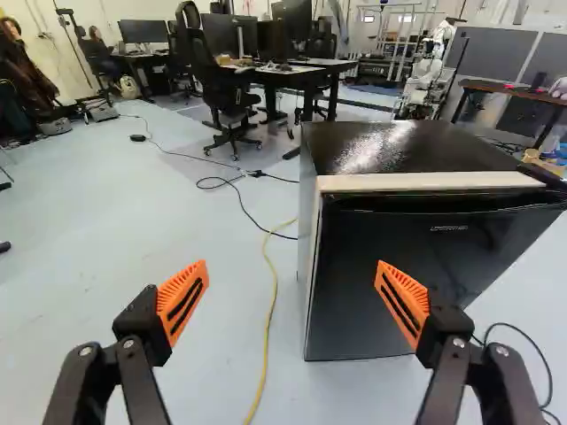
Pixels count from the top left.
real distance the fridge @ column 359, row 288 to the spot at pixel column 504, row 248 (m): 0.31
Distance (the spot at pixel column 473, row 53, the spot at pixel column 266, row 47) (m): 2.37
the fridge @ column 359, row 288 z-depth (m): 0.49
